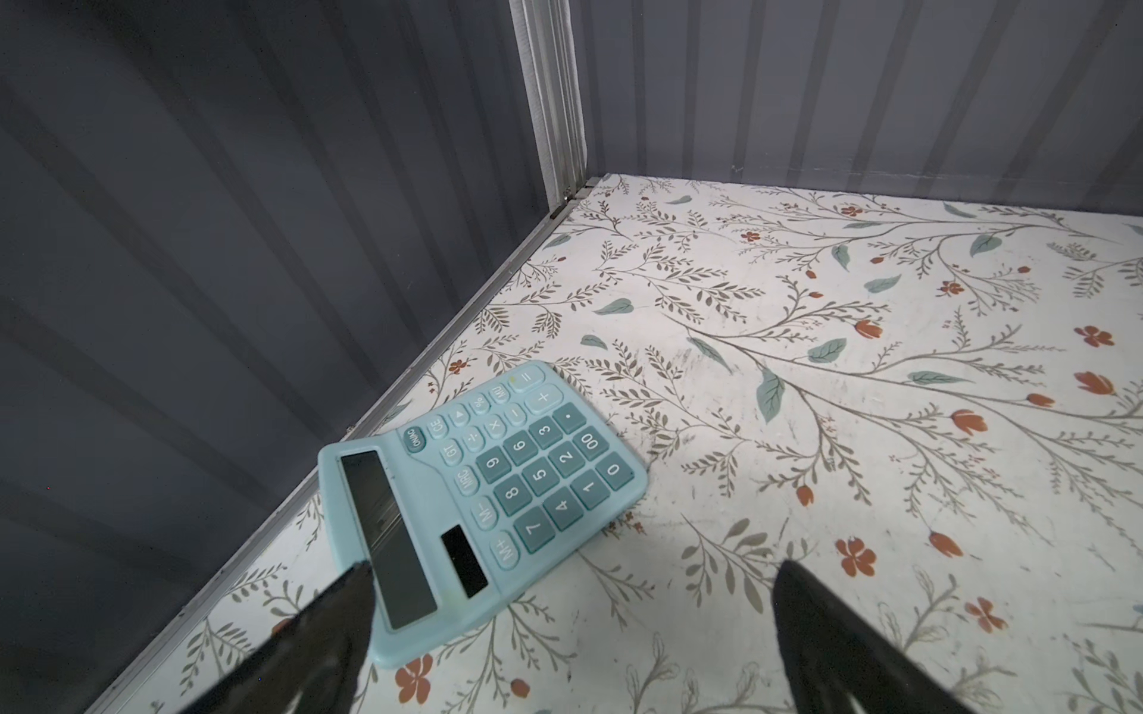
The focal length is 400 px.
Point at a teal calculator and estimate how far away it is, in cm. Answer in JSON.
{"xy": [466, 499], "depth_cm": 20.8}
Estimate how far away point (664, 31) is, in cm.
39.5
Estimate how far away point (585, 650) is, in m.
0.177
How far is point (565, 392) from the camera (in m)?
0.257
